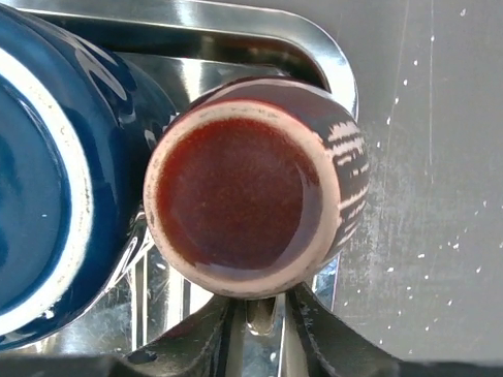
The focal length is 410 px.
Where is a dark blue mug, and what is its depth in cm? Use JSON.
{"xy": [54, 122], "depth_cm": 8.2}
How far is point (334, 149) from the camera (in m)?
0.085
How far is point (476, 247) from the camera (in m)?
0.193
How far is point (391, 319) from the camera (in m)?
0.198
